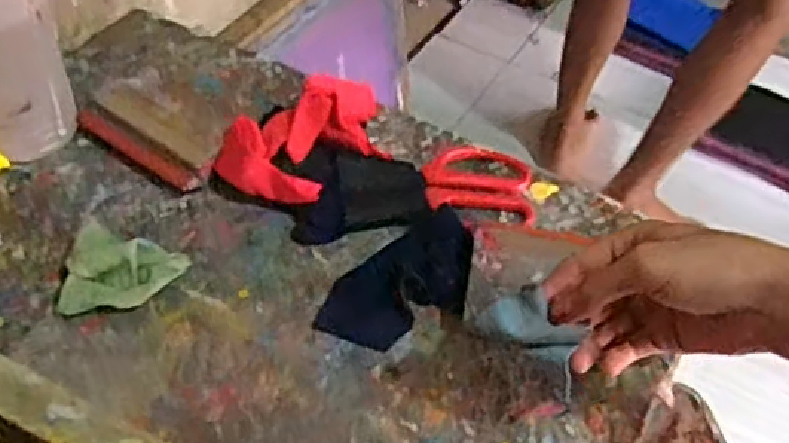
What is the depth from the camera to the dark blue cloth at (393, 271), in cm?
58.1
